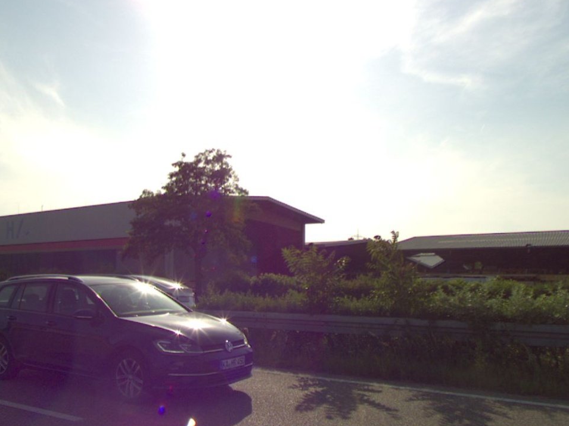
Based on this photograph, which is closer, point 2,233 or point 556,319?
point 556,319

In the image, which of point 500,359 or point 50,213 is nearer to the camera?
point 500,359

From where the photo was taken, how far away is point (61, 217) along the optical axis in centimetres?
6070

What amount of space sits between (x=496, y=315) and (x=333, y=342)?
8.73 ft

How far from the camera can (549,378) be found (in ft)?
26.6

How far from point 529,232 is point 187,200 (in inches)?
1856

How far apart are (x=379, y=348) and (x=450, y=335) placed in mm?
1138

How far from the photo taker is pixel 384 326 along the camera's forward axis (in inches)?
386

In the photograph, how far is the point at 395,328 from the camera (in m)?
9.70

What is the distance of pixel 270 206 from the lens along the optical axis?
212ft

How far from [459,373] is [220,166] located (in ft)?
111

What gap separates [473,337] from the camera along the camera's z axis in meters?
9.05

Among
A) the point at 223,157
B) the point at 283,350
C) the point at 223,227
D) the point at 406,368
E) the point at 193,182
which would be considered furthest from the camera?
the point at 193,182

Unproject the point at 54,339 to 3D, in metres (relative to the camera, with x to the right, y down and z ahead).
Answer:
(-2.95, 1.57, 7.22)

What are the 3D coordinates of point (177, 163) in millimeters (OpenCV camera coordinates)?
(-7512, -3415, 41449)

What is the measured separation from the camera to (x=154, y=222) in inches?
1486

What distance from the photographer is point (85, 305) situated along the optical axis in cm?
897

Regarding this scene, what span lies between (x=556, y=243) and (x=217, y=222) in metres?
38.2

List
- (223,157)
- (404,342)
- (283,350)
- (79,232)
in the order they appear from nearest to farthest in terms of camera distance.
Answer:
(404,342)
(283,350)
(223,157)
(79,232)

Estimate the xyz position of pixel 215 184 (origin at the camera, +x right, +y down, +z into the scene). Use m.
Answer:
(-4.62, -1.85, 39.21)

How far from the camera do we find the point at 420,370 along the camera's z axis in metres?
8.53

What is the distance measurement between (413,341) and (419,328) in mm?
262

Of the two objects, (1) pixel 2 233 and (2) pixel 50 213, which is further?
(1) pixel 2 233
